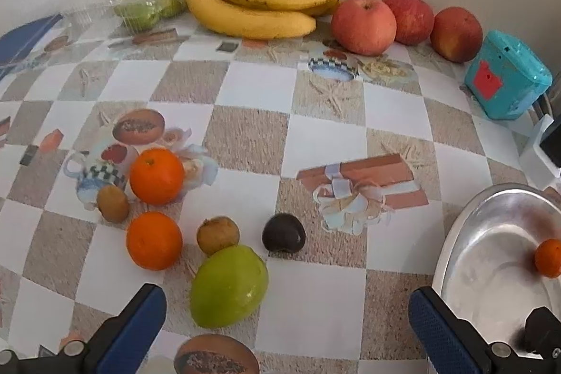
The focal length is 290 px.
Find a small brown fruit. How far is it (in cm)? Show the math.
Pixel: (217, 233)
Endpoints: (197, 242), (237, 225)
Size in pixels = √((237 - 197)² + (242 - 225)²) = 43 px
Real size ≈ 2.6 cm
Distance from the camera = focal length · real size / size in pixels = 290 · 2.6 / 43 = 17.5 cm
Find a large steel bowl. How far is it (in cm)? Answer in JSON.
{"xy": [487, 278], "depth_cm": 18.7}
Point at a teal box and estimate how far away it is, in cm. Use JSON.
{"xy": [506, 76], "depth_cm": 22.3}
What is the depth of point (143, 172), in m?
0.175
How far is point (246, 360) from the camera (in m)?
0.157
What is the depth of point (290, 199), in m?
0.207
